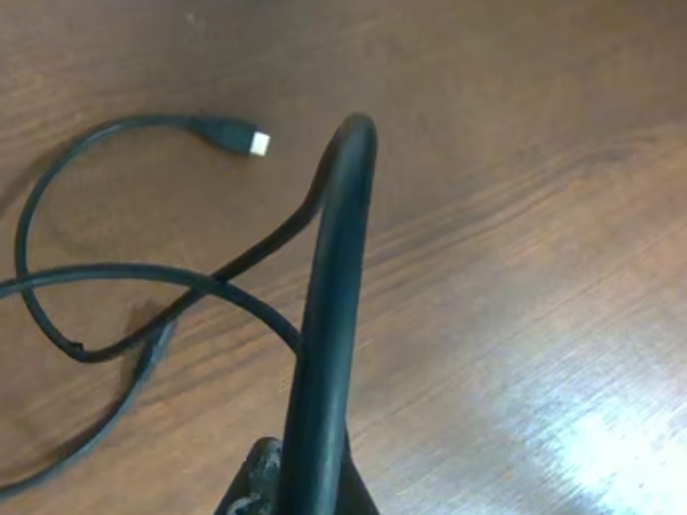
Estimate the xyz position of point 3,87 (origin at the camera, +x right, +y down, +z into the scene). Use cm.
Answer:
(-20.5, -10.2, 37.8)

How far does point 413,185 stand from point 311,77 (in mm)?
106

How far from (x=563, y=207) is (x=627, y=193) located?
0.229ft

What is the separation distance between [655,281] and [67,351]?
43.4cm

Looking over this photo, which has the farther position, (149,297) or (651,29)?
(651,29)

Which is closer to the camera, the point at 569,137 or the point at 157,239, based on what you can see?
the point at 157,239

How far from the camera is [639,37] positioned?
1.992 feet

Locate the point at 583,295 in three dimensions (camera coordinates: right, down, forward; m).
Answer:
(0.178, 0.028, 0.491)

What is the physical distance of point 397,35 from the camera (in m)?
0.50

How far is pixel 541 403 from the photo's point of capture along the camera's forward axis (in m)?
0.45

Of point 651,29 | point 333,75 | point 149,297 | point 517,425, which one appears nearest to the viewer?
point 149,297

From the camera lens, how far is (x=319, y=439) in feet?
0.24

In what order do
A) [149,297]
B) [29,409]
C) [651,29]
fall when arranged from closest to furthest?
1. [29,409]
2. [149,297]
3. [651,29]

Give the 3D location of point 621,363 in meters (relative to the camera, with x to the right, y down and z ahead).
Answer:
(0.203, 0.077, 0.485)

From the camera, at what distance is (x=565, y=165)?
52.3cm

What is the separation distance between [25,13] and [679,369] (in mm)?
525

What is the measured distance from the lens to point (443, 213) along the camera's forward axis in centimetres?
46.6

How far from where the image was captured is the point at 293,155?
1.431 feet

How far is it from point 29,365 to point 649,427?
0.42 metres

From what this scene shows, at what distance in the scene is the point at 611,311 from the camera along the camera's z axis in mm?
496

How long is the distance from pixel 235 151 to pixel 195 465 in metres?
0.20

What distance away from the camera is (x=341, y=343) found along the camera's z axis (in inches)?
3.10

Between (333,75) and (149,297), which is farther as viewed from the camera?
(333,75)
